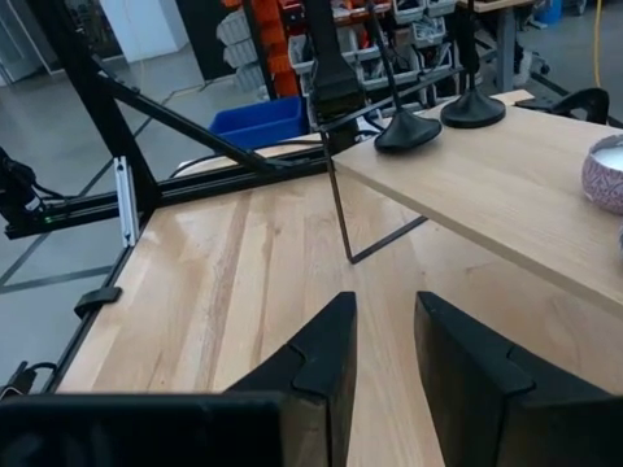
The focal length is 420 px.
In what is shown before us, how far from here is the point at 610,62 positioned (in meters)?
2.946

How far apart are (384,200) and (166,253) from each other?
33.8cm

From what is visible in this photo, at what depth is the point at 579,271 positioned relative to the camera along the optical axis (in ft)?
0.779

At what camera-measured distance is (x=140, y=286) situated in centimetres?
59.5

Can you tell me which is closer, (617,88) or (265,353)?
(265,353)

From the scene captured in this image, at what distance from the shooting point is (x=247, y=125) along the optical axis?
2508 millimetres

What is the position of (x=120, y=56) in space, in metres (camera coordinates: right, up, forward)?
(-2.471, 2.297, 5.616)

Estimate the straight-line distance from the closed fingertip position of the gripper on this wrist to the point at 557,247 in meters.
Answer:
0.206

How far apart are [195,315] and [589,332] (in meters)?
0.422

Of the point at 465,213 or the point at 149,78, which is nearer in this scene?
the point at 465,213

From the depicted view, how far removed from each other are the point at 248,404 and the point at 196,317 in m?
0.506

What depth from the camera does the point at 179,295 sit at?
0.557 m

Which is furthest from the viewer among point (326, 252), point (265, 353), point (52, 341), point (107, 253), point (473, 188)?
point (107, 253)

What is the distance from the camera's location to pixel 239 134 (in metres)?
2.175

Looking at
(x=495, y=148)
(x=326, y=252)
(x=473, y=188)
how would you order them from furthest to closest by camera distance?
(x=326, y=252)
(x=495, y=148)
(x=473, y=188)

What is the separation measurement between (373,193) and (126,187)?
0.408 m

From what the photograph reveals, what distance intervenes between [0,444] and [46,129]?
209.41 inches

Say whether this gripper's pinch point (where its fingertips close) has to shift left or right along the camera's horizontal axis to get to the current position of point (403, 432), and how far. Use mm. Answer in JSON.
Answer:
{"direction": "right", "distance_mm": 56}

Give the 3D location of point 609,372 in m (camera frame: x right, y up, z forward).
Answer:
(0.248, -0.116, 0.328)

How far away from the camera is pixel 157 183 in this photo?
800mm

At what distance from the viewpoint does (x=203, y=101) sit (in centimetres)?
393.0

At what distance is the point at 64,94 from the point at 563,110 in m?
6.186

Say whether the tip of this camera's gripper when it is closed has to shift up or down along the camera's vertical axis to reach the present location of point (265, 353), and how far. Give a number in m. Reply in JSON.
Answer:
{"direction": "down", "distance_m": 0.106}

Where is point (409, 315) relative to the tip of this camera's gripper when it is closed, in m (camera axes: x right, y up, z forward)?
(0.085, -0.067, 0.326)

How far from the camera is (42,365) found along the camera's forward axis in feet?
1.616

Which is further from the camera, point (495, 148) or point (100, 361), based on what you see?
point (100, 361)

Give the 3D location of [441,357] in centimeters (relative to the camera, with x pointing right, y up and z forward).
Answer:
(2.6, -2.5, 8.1)
